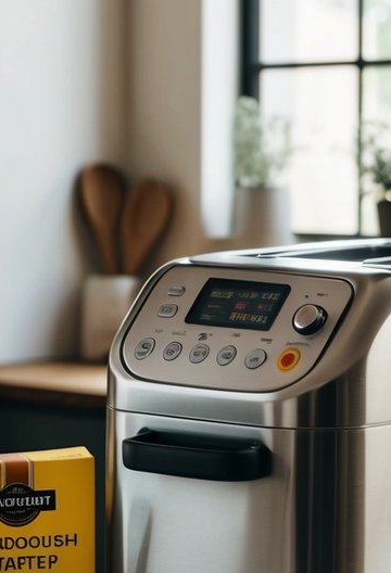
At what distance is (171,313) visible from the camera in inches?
54.9

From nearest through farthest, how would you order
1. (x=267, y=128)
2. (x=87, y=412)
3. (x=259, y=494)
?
(x=259, y=494) < (x=87, y=412) < (x=267, y=128)

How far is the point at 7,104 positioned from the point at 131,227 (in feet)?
1.41

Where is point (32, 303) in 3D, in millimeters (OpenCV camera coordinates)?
(-367, 38, 3637)

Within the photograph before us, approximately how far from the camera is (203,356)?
1325 millimetres

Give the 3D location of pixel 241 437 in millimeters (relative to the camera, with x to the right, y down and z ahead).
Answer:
(36, 119, 1267)

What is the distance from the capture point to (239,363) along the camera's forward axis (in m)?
1.29

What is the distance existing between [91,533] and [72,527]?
0.02 metres

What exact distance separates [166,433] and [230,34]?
2.57 metres

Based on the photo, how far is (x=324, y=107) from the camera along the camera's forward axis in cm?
372

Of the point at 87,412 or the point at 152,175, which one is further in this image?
the point at 152,175

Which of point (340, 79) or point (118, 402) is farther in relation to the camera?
point (340, 79)

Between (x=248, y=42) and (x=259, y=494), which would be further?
(x=248, y=42)

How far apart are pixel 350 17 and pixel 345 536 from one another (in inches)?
100

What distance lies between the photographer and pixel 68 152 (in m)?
3.70

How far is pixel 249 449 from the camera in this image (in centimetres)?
125

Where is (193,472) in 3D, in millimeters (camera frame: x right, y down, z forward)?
(-1, 148, 1282)

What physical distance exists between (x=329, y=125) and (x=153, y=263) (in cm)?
52

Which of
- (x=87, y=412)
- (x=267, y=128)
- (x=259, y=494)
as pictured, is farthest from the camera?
(x=267, y=128)

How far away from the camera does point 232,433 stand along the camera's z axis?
1275mm

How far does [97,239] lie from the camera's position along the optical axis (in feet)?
12.4

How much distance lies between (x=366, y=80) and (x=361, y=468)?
8.06 feet

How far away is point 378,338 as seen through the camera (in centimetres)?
126
